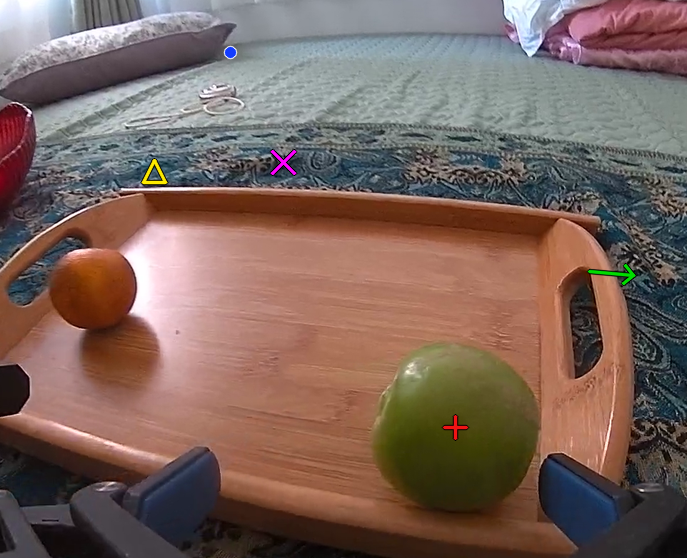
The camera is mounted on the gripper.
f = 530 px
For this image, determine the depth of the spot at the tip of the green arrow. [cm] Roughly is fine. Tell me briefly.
30 cm or so.

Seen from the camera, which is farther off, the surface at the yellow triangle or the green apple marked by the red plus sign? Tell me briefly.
The surface at the yellow triangle, I'd say.

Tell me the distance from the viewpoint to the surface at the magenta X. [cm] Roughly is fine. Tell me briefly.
I'd estimate 50 cm.

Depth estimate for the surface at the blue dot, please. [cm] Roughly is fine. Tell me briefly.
Looks like 144 cm.

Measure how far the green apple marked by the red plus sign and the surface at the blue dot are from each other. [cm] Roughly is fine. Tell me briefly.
Around 151 cm, point to point.

